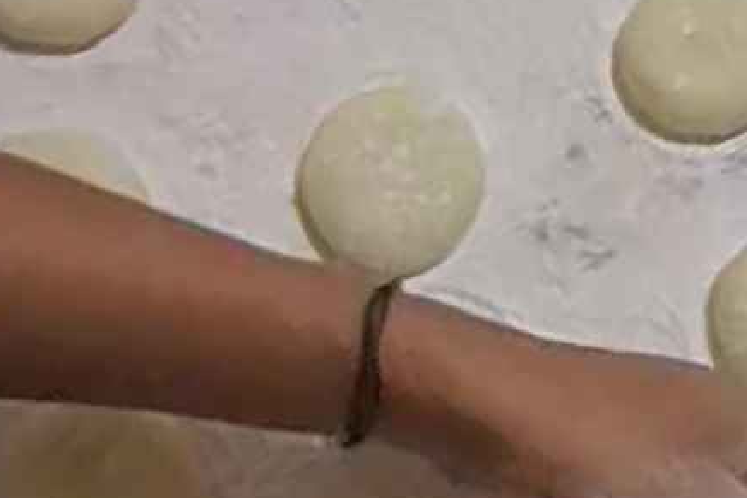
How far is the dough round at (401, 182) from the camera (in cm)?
46.2
